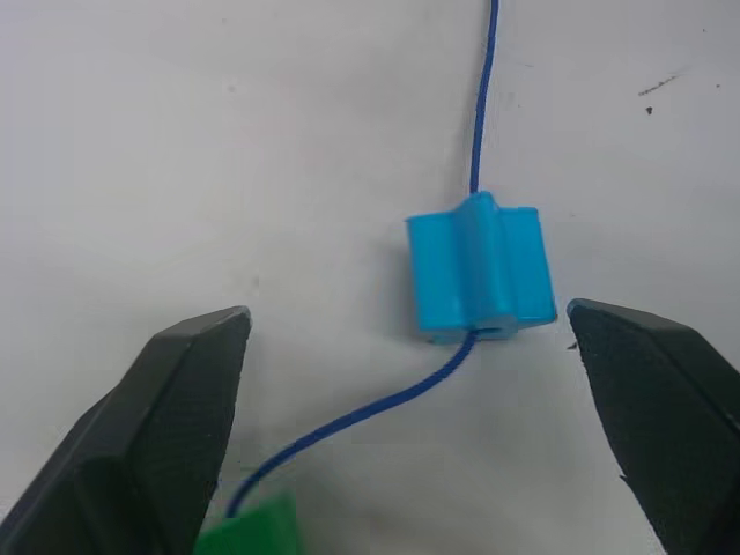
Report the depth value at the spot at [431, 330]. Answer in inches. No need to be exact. 4 in
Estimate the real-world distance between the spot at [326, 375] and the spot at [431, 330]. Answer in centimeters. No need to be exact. 3 cm
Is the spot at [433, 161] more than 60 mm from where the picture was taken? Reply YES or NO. YES
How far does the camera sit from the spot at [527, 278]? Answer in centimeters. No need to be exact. 10 cm
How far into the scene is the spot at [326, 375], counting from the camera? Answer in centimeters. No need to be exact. 12 cm
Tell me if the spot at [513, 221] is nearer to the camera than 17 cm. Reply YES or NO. YES
